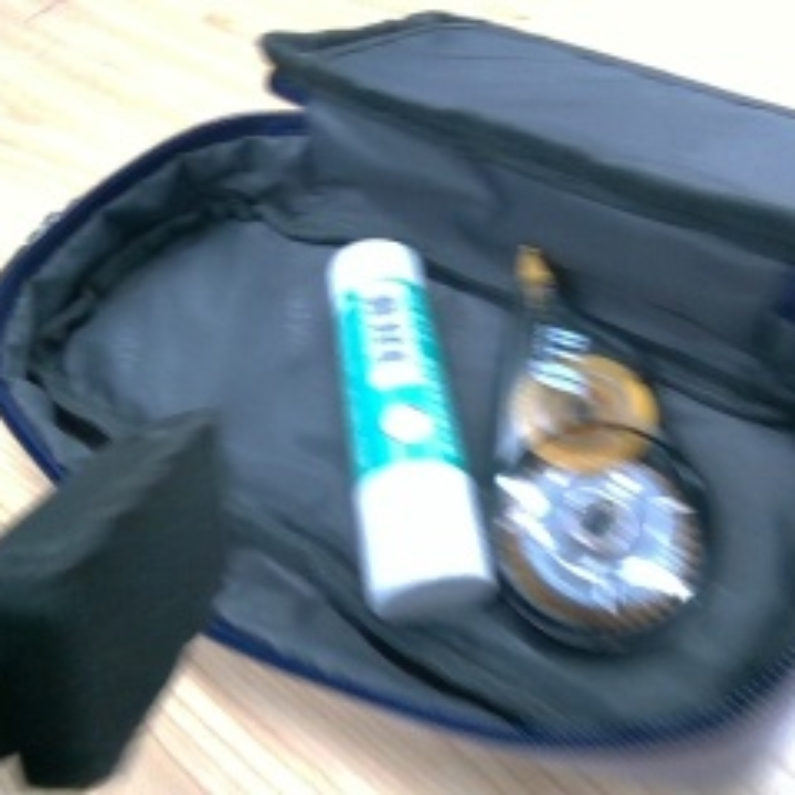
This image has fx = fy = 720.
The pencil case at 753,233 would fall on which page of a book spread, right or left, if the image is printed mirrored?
Left

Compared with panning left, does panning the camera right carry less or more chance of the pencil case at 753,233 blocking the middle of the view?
More

